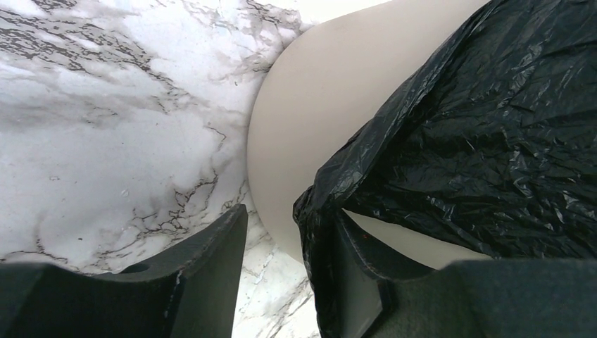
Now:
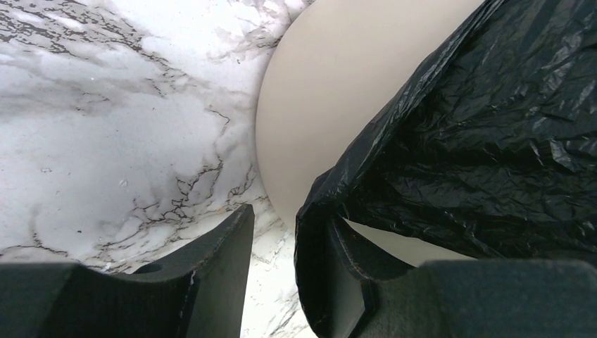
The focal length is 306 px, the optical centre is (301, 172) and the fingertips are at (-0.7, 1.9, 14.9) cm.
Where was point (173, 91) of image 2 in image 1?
[176, 108]
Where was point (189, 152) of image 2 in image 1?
[187, 165]
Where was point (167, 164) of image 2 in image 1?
[166, 176]
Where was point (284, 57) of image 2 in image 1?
[277, 78]
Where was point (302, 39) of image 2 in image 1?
[295, 65]
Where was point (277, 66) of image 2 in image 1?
[270, 87]
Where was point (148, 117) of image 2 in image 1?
[151, 132]
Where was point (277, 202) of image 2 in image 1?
[266, 216]
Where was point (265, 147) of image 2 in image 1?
[256, 163]
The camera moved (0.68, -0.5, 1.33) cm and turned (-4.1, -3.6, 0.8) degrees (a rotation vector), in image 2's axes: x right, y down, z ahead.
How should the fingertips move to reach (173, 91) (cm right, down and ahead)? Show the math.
Same point in image 1: (176, 108)
Lens distortion: small
Corrected for the turn = (176, 108) rotated by (4.1, 3.6, -0.8) degrees = (195, 88)
Parallax in x = 195 - 173 = 22 px
Pixels from centre = 195 - 301 = -106 px
Depth = (focal length × move right - pixels from centre × move ahead) / parallax = (306 × 0.68 - (-106) × 1.33) / 22 = (208.08 - (-140.98)) / 22 = 349.06 / 22 = 15.9 cm
Right of the camera = (x - centre x) × depth / focal length = (173 - 301) × 15.9 / 306 = -6.7 cm
Down from the camera = (y - centre y) × depth / focal length = (91 - 172) × 15.9 / 306 = -4.2 cm
Offset = (right, down, depth) - fingertips = (-6.7, -4.2, 15.9) - (-0.7, 1.9, 14.9) = (-6.0, -6.1, 1.0) cm
Is that point where the fingertips would close? no
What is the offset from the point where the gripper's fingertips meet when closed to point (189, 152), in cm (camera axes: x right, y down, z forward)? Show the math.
Same point in image 1: (187, 165)
Lens distortion: small
Corrected for the turn = (187, 165) rotated by (4.1, 3.6, -0.8) degrees = (208, 145)
Parallax in x = 208 - 189 = 19 px
Pixels from centre = 208 - 301 = -93 px
Depth = (focal length × move right - pixels from centre × move ahead) / parallax = (306 × 0.68 - (-93) × 1.33) / 19 = (208.08 - (-123.69)) / 19 = 331.77 / 19 = 17.5 cm
Right of the camera = (x - centre x) × depth / focal length = (189 - 301) × 17.5 / 306 = -6.4 cm
Down from the camera = (y - centre y) × depth / focal length = (152 - 172) × 17.5 / 306 = -1.1 cm
Offset = (right, down, depth) - fingertips = (-6.4, -1.1, 17.5) - (-0.7, 1.9, 14.9) = (-5.7, -3.0, 2.6) cm
Is that point where the fingertips would close? no
